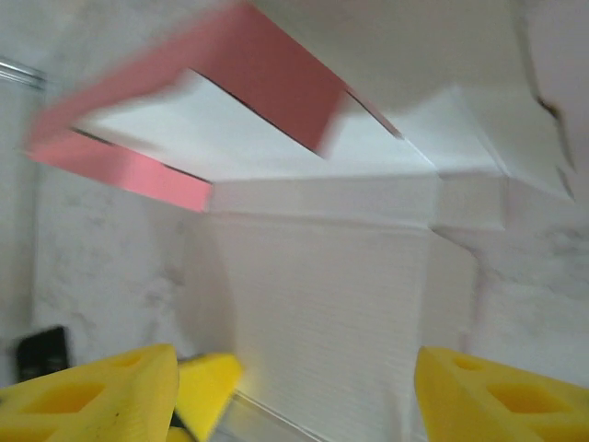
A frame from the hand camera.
**Question:** distance from camera to the spot at pixel (479, 199)? In inches, please.
**Answer:** 6.7 inches

**Question:** Which has more distance from the camera: the spot at pixel (279, 191) or the spot at pixel (342, 373)?
**Answer:** the spot at pixel (279, 191)

**Question:** Which is nearer to the camera, would you say: the spot at pixel (147, 219) or the spot at pixel (43, 222)?
**Answer:** the spot at pixel (147, 219)

